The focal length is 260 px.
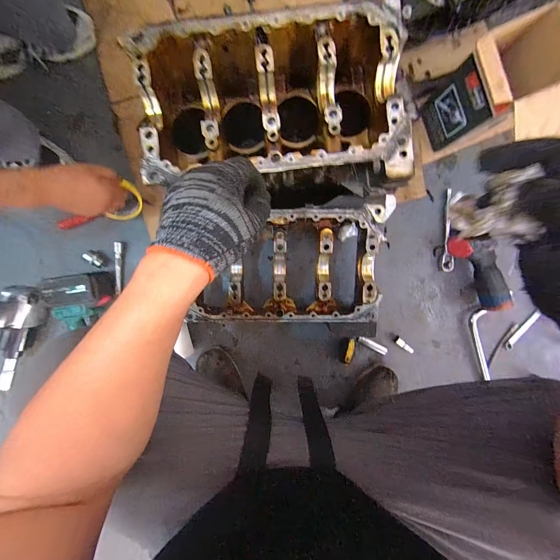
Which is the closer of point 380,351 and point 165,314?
point 165,314

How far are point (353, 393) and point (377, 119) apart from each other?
0.587 m

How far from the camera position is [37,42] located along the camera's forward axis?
53.5 centimetres

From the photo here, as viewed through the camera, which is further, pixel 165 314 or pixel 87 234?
pixel 87 234

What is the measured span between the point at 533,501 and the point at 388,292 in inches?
16.82

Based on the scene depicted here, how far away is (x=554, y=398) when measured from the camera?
252 mm

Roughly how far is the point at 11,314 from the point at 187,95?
0.582 m

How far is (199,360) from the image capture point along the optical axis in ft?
2.002

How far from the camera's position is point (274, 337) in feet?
2.168

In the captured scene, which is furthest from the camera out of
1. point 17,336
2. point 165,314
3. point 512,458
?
point 17,336

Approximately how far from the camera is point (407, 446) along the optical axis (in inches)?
15.51

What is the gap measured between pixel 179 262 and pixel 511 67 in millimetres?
662

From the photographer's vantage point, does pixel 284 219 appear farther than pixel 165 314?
Yes

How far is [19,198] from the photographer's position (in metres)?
0.399

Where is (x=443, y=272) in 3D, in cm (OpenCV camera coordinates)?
(39.8, -1.8, 62.6)

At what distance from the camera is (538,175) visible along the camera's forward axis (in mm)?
184

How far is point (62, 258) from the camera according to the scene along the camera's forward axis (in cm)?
64.6

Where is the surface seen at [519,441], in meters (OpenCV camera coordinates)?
(0.262, 0.177, 0.281)

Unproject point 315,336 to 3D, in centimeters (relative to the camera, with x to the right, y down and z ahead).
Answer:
(9.2, 14.5, 66.3)

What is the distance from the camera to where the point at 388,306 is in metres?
0.646

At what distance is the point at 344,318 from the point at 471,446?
27.6cm

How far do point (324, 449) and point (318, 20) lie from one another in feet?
2.007

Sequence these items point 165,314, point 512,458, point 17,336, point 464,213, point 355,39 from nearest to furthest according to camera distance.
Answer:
point 165,314, point 464,213, point 512,458, point 355,39, point 17,336
